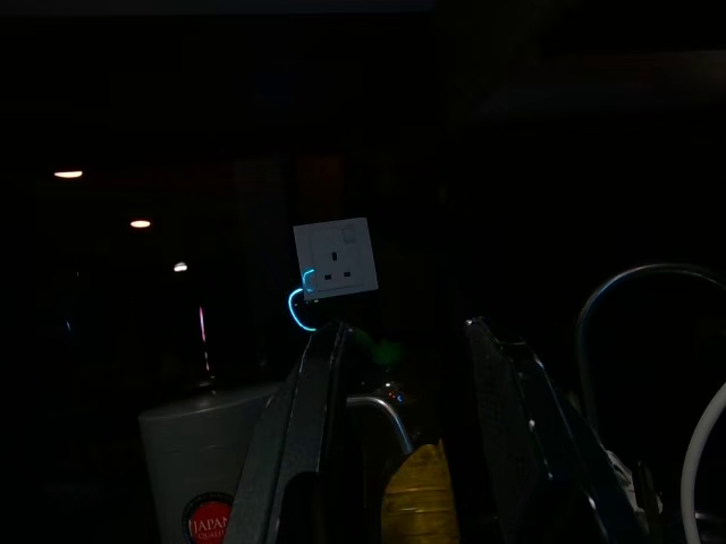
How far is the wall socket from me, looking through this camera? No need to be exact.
Roughly 52cm from the viewpoint.
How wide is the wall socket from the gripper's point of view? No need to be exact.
It measures about 8cm.
